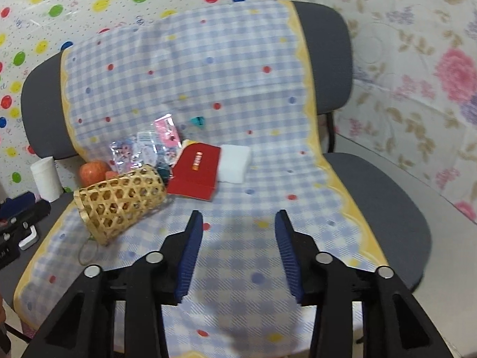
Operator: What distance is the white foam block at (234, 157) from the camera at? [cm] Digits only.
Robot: 41.9
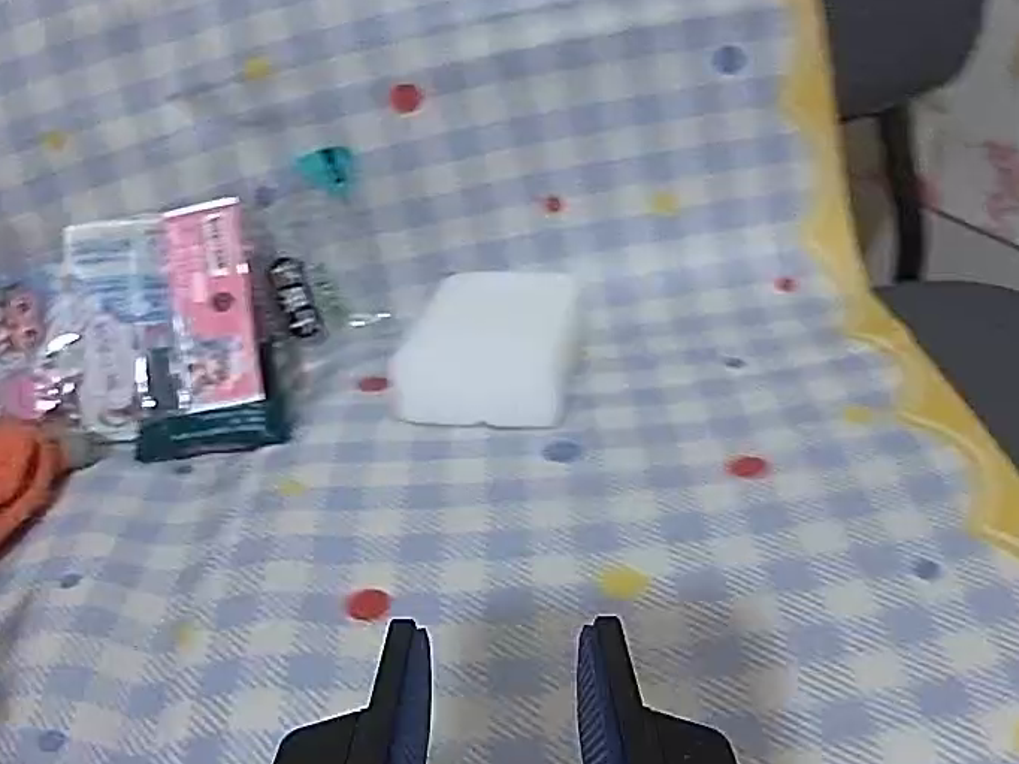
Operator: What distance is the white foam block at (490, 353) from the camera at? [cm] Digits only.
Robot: 38.3
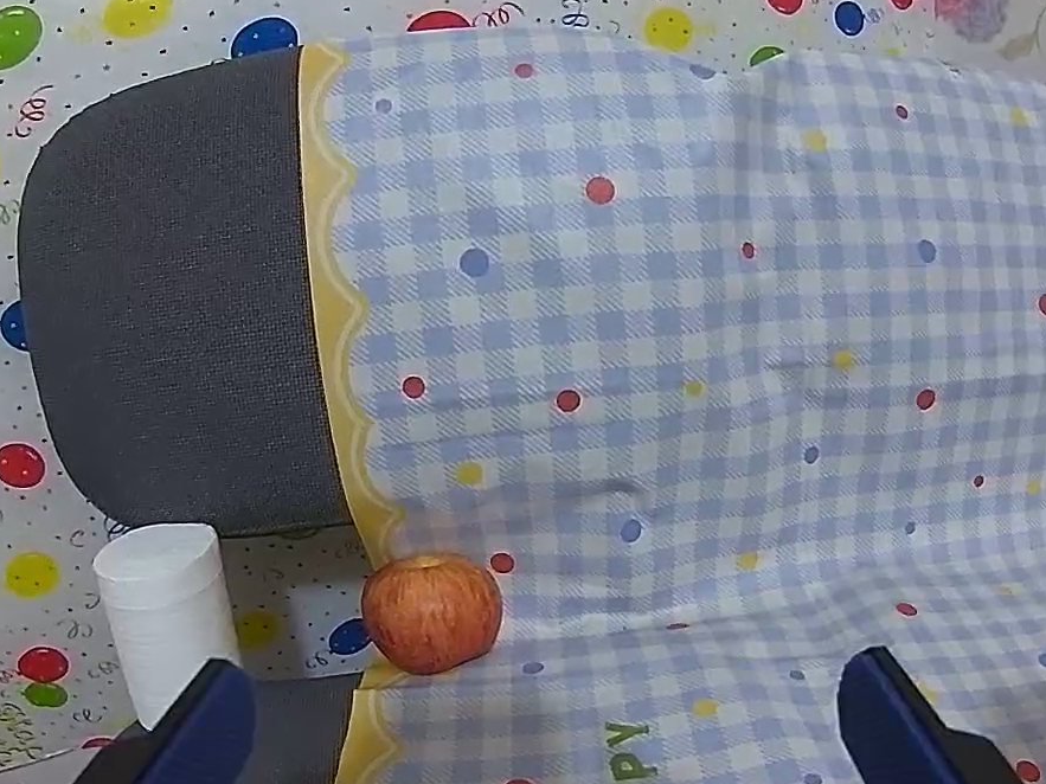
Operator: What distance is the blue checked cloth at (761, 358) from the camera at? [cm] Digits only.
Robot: 42.1
